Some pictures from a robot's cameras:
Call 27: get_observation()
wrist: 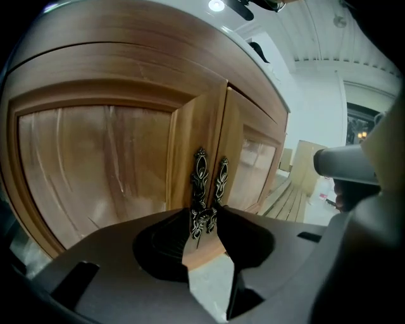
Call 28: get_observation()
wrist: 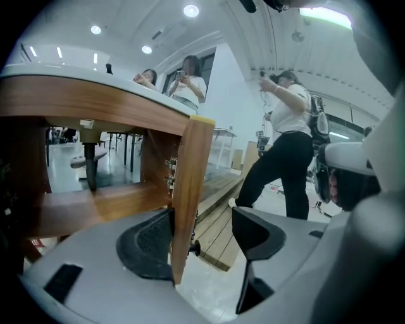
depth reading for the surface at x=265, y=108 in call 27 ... 0.145 m.
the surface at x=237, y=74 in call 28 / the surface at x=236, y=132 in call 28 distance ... 1.745 m.
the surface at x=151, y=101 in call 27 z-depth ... 0.066 m.
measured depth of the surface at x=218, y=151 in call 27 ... 0.103 m.
